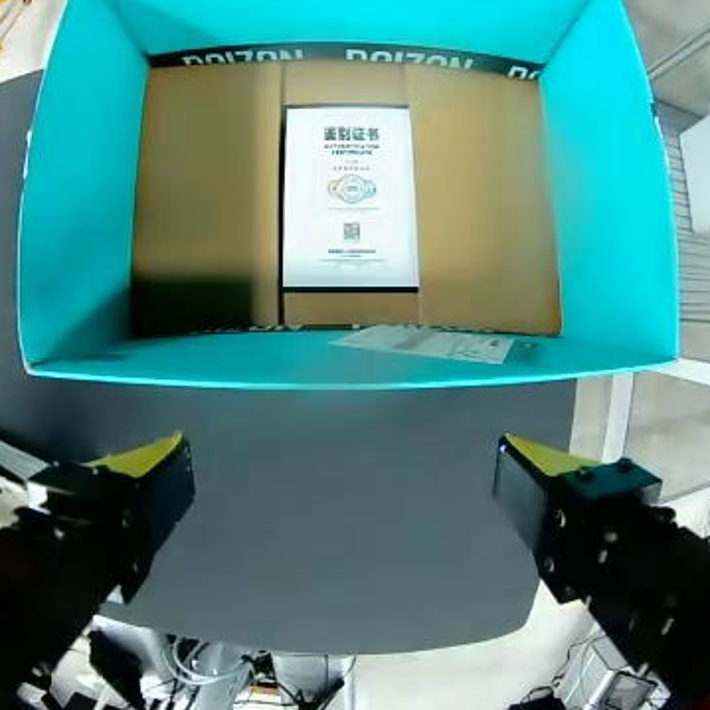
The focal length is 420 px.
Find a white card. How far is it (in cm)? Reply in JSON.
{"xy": [351, 234], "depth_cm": 34.5}
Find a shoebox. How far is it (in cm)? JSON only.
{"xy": [364, 182], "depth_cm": 34.5}
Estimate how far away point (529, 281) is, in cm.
34.5
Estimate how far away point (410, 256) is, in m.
0.346
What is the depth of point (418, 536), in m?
0.353
